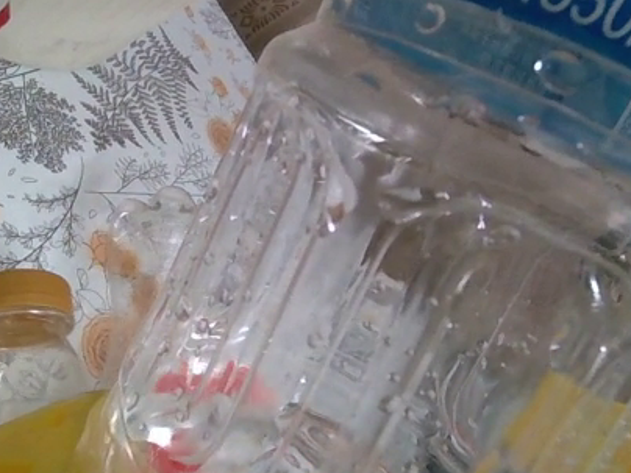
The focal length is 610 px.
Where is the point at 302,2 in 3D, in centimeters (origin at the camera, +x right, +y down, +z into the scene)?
(-1.4, -24.4, 61.9)

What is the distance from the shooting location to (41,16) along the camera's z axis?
0.295 m

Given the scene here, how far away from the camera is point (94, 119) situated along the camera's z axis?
363mm

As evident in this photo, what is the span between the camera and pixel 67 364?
0.910ft

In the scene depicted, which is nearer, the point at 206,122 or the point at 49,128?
the point at 49,128

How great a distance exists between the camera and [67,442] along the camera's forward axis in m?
0.081

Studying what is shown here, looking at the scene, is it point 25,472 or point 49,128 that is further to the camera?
point 49,128

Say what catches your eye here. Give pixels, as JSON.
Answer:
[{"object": "orange-capped bottle", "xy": [13, 309]}, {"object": "Pocari Sweat bottle", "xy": [459, 295]}]

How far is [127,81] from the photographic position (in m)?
0.404

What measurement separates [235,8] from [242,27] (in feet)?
0.070

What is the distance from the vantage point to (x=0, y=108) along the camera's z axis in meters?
0.307

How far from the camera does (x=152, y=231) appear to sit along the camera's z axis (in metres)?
0.366

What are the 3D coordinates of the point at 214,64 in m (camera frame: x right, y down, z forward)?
(-0.087, -0.148, 0.513)

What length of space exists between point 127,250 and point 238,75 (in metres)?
0.253

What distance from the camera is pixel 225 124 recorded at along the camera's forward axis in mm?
489

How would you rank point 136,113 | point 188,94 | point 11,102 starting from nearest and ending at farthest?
1. point 11,102
2. point 136,113
3. point 188,94

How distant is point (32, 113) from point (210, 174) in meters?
0.144

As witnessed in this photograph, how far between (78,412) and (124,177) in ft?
0.969
